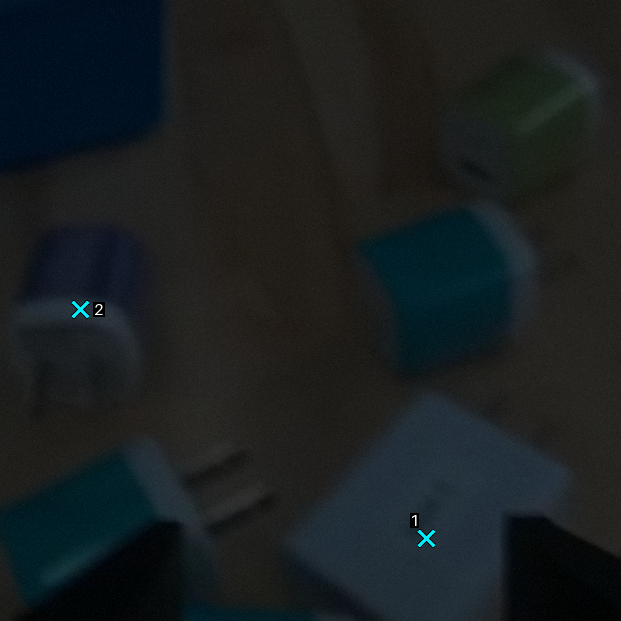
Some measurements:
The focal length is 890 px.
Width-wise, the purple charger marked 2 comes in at 3.3 centimeters.
